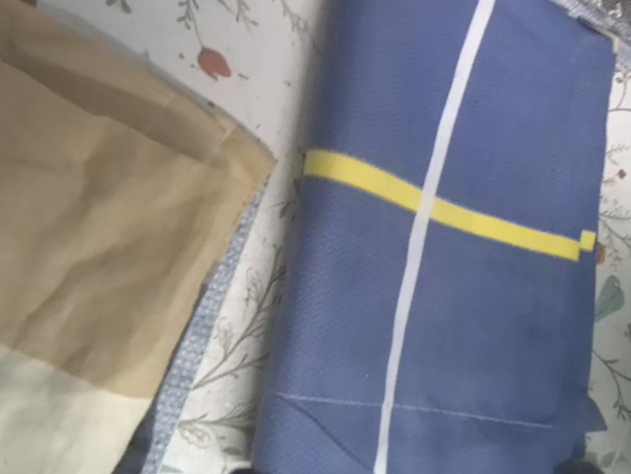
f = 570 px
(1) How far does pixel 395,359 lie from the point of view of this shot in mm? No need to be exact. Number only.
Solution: 220
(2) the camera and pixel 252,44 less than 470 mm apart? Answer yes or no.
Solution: yes
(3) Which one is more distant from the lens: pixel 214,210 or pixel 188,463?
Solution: pixel 188,463
